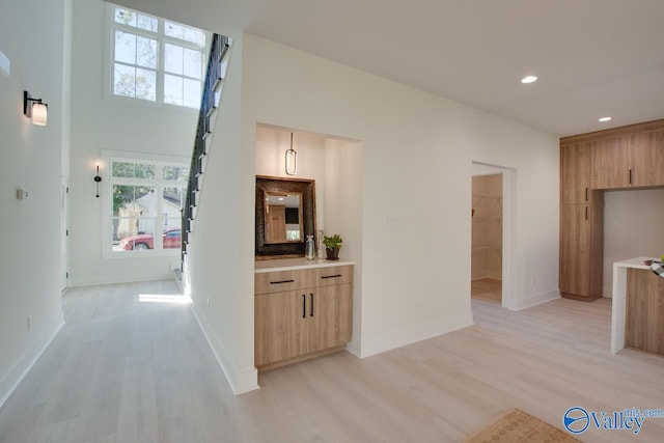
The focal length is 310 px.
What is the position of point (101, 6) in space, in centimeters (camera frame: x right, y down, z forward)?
(-453, -421, 615)

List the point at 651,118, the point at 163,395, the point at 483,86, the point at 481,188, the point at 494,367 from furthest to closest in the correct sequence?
the point at 481,188, the point at 651,118, the point at 483,86, the point at 494,367, the point at 163,395

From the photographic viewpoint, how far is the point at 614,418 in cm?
212

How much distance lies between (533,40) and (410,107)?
3.91ft

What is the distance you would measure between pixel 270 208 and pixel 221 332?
50.8 inches

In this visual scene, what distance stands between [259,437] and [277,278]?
1.13m

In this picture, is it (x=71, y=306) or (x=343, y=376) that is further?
(x=71, y=306)

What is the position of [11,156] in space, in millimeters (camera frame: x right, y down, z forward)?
(-2456, -501, 2406)

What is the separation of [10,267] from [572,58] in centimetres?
491

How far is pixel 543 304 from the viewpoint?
194 inches

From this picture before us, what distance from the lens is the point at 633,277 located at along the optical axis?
3275 mm

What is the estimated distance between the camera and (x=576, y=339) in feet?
11.5

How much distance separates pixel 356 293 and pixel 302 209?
42.7 inches

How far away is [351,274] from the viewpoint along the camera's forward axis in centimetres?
312

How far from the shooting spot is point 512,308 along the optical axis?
463cm

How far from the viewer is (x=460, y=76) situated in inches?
122

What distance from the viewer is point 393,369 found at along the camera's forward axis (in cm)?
278

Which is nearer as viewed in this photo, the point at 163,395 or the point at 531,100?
the point at 163,395

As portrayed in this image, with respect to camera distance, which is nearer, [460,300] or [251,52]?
[251,52]

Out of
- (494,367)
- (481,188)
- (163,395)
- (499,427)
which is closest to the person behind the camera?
(499,427)

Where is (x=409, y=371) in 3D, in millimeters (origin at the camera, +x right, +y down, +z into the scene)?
(677, 1317, 2746)

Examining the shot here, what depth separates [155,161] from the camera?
260 inches

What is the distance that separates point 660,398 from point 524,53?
9.47ft
